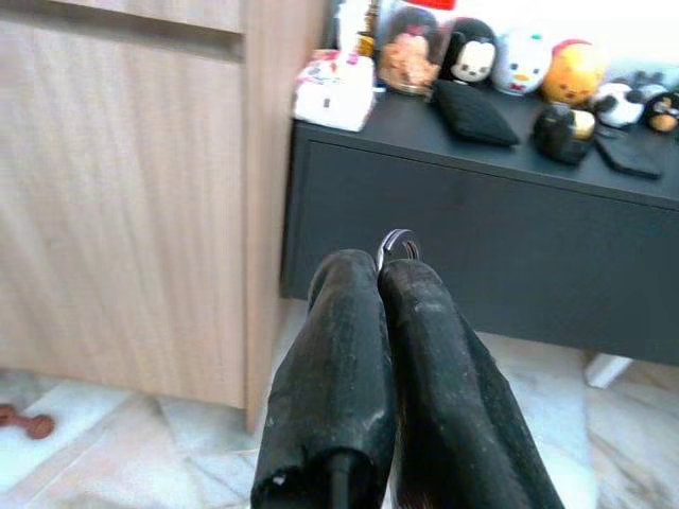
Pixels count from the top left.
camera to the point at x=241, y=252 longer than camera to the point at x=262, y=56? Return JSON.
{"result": true}
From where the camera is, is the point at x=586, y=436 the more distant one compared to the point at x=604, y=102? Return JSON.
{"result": true}
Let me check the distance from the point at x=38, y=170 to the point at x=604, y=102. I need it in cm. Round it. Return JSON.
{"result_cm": 86}
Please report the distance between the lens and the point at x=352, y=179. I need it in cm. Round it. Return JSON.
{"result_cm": 60}
